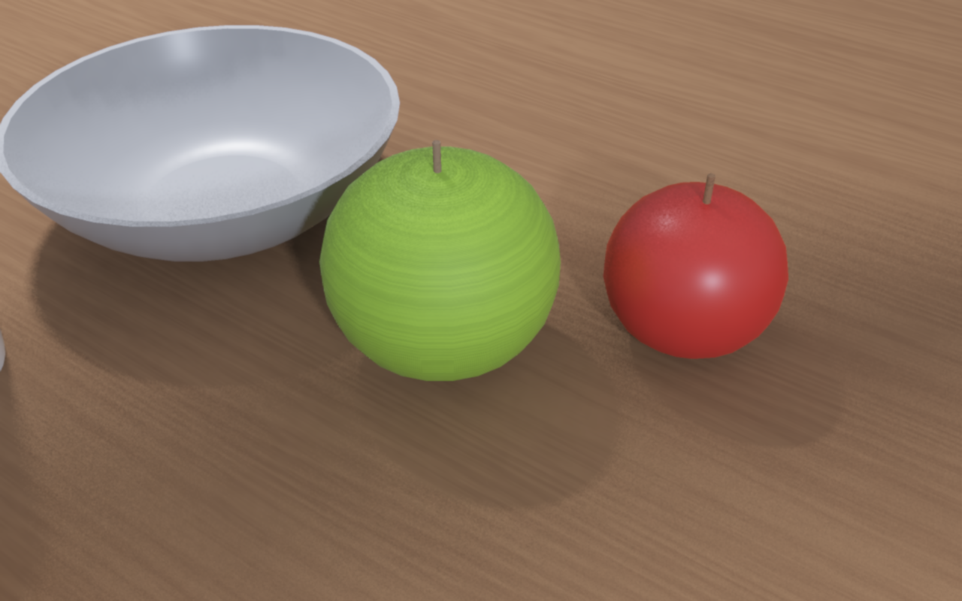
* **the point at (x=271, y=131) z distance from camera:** 43.6 cm.
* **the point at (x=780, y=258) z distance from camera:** 31.0 cm.
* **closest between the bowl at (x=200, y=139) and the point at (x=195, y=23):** The bowl at (x=200, y=139).
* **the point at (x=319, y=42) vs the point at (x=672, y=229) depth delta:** 12.3 cm.
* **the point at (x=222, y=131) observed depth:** 43.7 cm.
